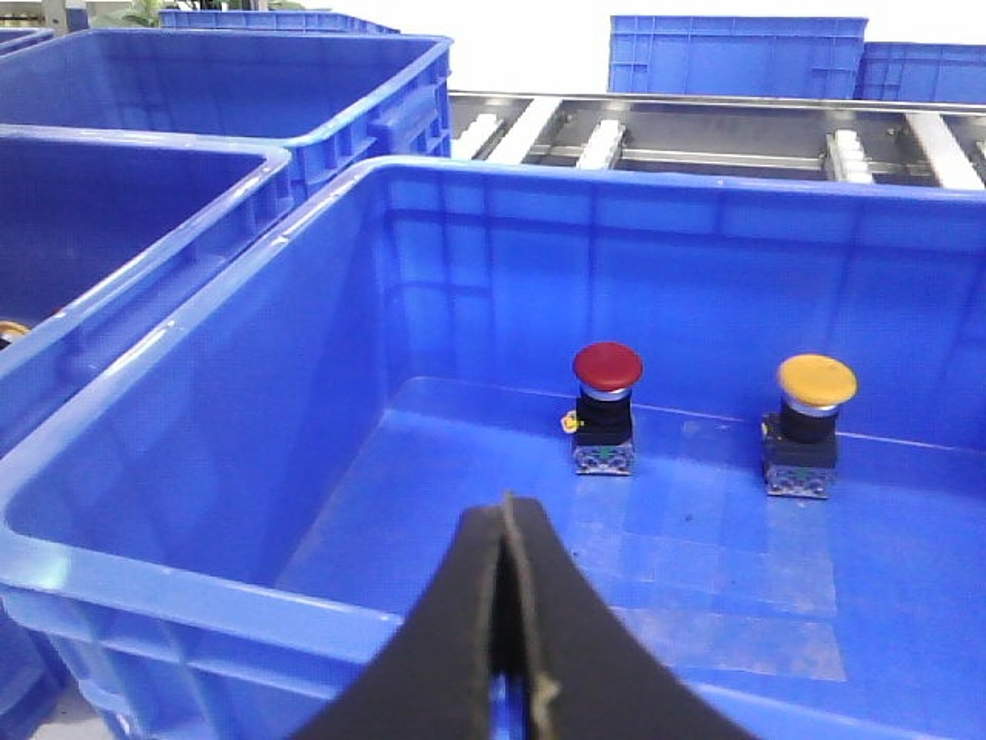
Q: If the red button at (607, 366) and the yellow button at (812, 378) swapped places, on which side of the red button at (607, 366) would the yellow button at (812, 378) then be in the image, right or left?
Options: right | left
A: left
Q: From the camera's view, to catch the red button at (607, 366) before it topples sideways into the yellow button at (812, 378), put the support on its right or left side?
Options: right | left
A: right
